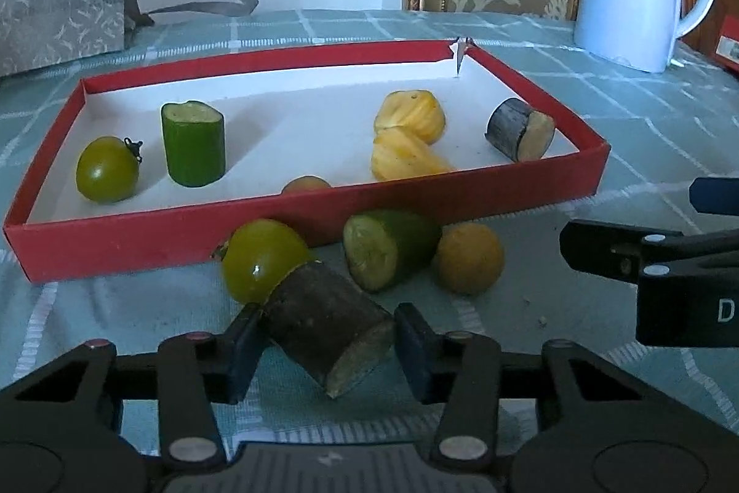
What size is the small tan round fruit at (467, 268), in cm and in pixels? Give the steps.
Actual size ≈ 2.9 cm
Opposite edges: (461, 294), (479, 223)
Size in pixels = sqrt((479 - 461)^2 + (294 - 223)^2) = 73 px
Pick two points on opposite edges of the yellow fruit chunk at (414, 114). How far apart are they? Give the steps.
Actual size ≈ 4.2 cm
Opposite edges: (381, 107), (445, 121)
Size in pixels = sqrt((445 - 381)^2 + (121 - 107)^2) = 66 px
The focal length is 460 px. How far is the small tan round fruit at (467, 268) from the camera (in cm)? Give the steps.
Depth = focal length * actual size / size in pixels = 460 * 2.9 / 73 = 18.3 cm
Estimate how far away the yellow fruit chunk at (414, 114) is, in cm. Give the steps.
Depth = focal length * actual size / size in pixels = 460 * 4.2 / 66 = 29.3 cm
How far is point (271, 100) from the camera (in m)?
0.335
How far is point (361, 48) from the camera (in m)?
0.357
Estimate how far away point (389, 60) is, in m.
0.365
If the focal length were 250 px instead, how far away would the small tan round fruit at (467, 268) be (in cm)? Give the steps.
Depth = focal length * actual size / size in pixels = 250 * 2.9 / 73 = 9.9 cm
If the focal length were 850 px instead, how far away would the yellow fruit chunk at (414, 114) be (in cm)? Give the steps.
Depth = focal length * actual size / size in pixels = 850 * 4.2 / 66 = 54.1 cm
